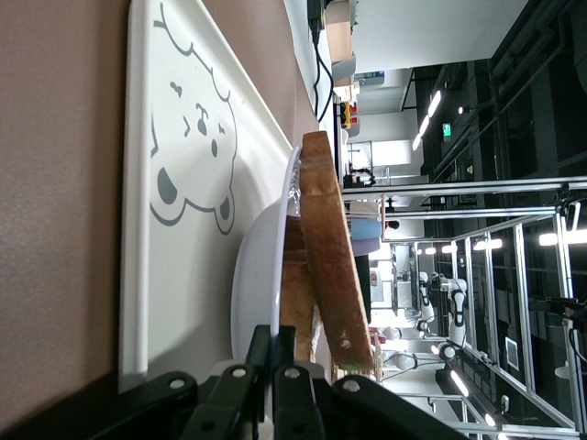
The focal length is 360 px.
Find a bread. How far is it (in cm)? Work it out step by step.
Location: (326, 238)
Edge pixels: (308, 257), (351, 248)
Apparent size = sqrt((351 - 308)**2 + (257 - 248)**2) = 44 px
Physical size ~ 2.1 cm
Depth = focal length * physical size / apparent size = 360 * 2.1 / 44 = 17.2 cm
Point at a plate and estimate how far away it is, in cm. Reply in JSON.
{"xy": [260, 261], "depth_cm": 18.0}
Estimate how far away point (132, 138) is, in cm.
13.5
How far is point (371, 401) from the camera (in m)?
0.10
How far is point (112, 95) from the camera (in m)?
0.13
